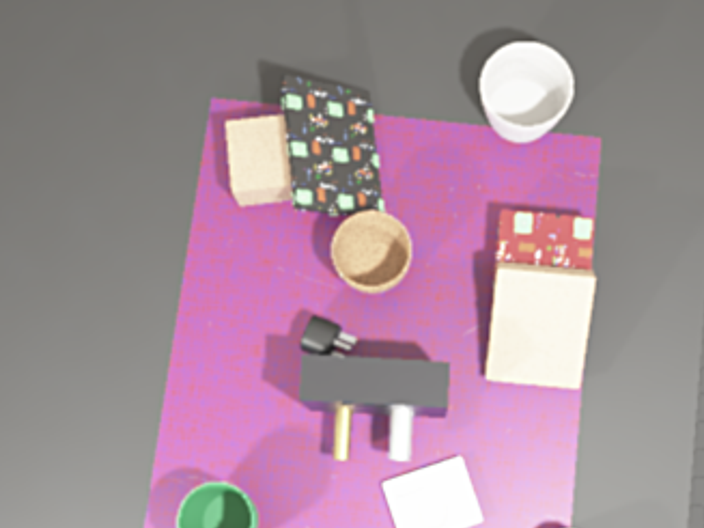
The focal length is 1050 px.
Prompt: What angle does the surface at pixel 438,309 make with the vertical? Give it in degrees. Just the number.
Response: 90

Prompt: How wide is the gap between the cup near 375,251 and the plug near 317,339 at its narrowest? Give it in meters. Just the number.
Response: 0.041

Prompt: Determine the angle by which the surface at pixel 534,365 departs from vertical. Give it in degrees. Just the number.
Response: 59

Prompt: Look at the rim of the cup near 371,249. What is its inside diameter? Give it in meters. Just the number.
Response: 0.078

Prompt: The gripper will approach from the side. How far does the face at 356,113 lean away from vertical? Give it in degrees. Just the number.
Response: 52

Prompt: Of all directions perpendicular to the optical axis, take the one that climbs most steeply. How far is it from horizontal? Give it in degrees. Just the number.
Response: 14

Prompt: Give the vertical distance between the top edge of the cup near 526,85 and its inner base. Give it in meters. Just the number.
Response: 0.067

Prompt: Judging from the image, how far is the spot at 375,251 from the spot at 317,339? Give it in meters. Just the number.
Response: 0.125

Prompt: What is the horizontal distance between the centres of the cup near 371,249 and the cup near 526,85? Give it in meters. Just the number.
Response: 0.239

